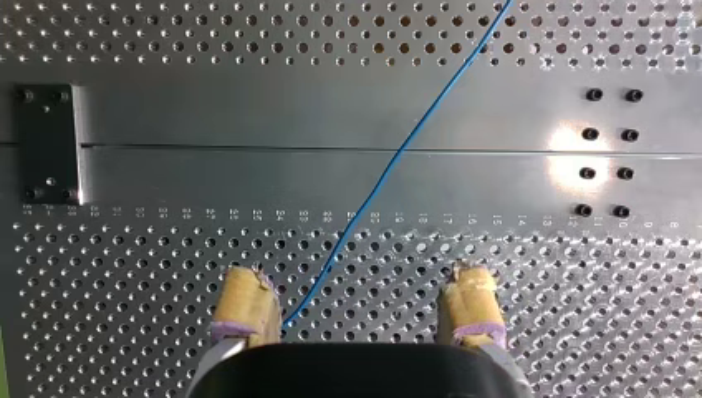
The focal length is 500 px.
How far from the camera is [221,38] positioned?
0.397m

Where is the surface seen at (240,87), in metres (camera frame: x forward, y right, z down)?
(0.402, -0.090, -0.101)

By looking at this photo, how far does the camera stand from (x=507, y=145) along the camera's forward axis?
15.67 inches

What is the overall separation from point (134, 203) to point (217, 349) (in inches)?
13.87

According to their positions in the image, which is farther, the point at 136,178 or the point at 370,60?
the point at 136,178

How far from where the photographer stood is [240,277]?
0.125 m

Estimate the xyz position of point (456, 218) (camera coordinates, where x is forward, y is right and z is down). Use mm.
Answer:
(410, 85, 4)

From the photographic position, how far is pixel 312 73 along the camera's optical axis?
0.398 meters

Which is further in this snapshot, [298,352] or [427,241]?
[427,241]

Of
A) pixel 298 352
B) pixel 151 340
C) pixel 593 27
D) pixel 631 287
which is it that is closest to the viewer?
pixel 298 352

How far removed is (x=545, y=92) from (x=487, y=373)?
1.168 feet

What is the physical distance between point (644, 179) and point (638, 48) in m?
0.101

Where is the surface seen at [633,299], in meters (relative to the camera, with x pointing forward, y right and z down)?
(0.414, 0.231, 0.071)

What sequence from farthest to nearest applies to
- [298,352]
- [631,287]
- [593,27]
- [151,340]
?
[151,340] → [631,287] → [593,27] → [298,352]

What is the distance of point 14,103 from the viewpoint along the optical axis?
1.356ft

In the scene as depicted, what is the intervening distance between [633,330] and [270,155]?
335mm

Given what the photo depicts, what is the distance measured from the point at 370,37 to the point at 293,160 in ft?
0.374

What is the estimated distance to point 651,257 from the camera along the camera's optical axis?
0.407 metres

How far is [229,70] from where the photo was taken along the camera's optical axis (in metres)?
0.401

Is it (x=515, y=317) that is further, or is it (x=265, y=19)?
(x=515, y=317)

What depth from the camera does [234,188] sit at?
41.7cm

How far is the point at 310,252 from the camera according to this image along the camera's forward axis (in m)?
0.422

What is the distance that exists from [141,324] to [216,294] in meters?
0.073
